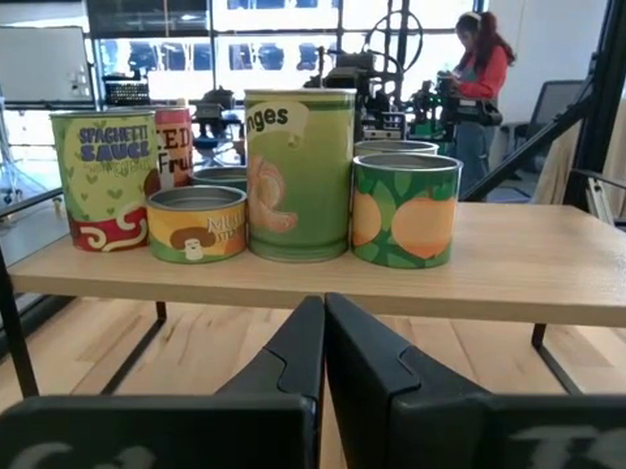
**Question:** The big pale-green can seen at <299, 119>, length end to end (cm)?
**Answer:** Roughly 9.9 centimetres at its longest.

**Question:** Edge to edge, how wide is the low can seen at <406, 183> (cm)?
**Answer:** 5.9 centimetres, roughly.

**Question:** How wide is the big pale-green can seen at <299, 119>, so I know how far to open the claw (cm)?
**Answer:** That'd be about 6.2 centimetres.

